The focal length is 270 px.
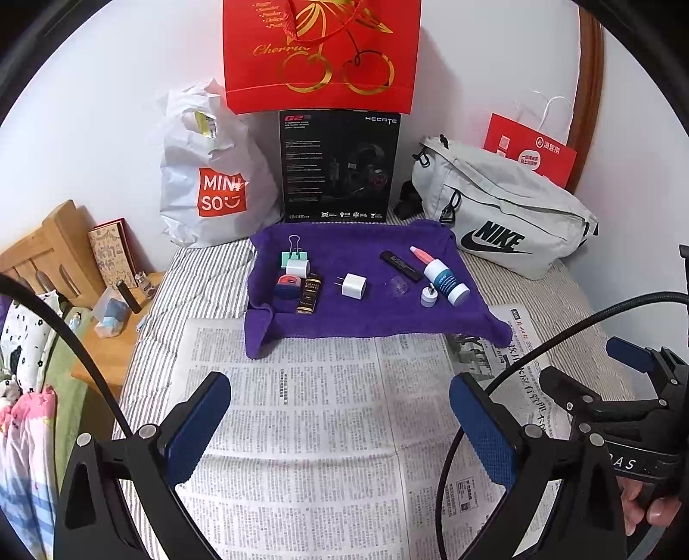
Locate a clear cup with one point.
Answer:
[396,286]

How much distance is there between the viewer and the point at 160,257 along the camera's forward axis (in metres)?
0.652

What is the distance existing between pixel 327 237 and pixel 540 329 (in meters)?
0.414

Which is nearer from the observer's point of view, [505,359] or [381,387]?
[381,387]

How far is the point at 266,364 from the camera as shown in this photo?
313mm

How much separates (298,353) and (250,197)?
0.266 meters

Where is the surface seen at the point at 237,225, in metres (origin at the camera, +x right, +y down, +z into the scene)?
(-0.184, -0.133, 0.436)

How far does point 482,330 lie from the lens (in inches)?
13.29

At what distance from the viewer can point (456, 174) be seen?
400 millimetres

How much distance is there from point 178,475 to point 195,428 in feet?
0.063

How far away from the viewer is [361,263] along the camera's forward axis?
0.435 metres

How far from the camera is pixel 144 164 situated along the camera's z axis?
0.450 m

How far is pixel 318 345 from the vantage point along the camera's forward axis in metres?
0.335

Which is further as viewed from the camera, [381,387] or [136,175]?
[136,175]

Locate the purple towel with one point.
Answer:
(366,310)

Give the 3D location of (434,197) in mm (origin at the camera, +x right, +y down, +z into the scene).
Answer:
(174, -189, 441)

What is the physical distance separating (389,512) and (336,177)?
50.9cm

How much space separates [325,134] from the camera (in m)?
0.387

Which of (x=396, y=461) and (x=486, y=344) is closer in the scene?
(x=396, y=461)
